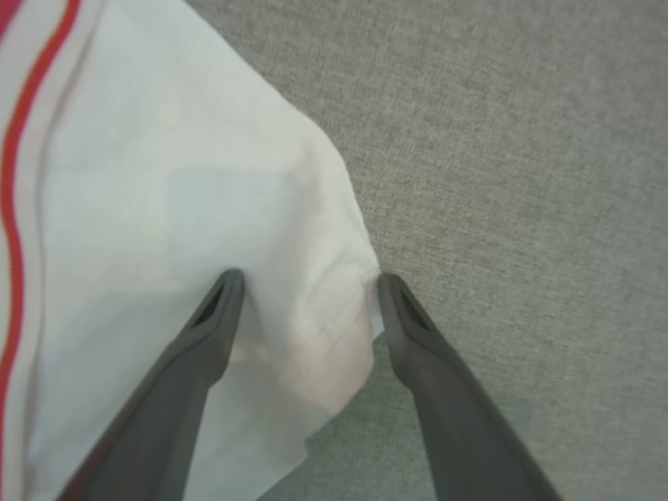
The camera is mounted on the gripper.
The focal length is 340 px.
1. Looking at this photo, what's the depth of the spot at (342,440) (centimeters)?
Somewhere near 10.5 cm.
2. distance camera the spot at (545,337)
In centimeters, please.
The spot at (545,337) sits about 11.7 cm away.
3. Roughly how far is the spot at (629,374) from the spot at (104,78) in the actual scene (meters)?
~0.191 m
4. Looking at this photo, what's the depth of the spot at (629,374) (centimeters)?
Somewhere near 13.1 cm.
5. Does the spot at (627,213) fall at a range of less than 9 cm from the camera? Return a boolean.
false
